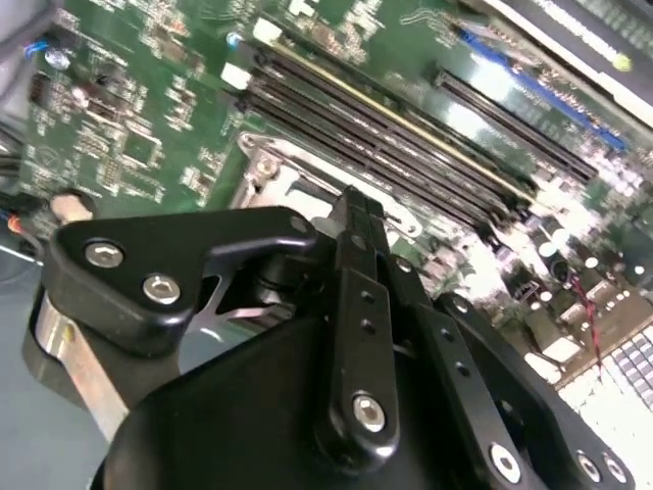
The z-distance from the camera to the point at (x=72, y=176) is 20.5 centimetres.
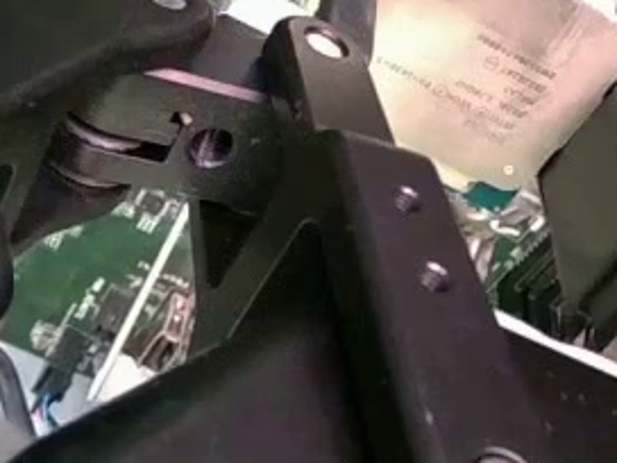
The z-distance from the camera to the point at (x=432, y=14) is 13.9 centimetres.
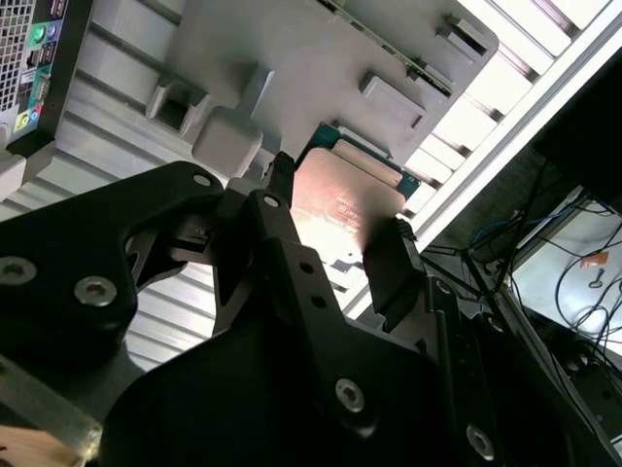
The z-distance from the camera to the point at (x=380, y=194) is 14.2 centimetres.
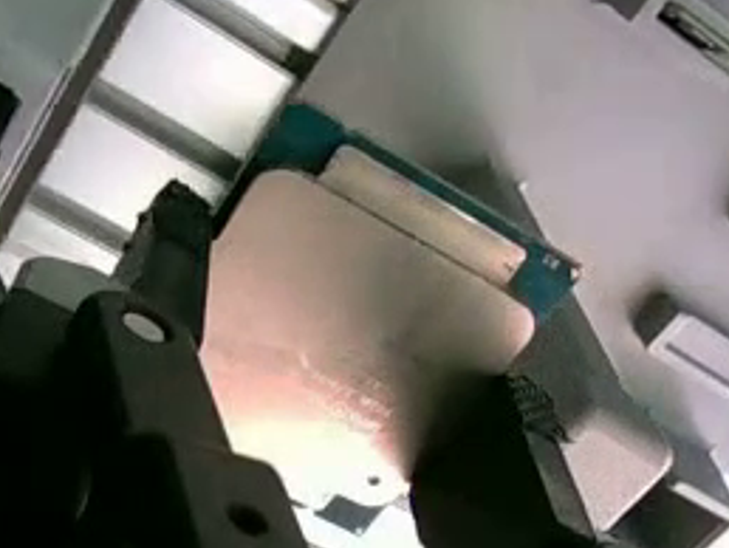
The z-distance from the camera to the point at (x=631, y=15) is 32.2 centimetres.
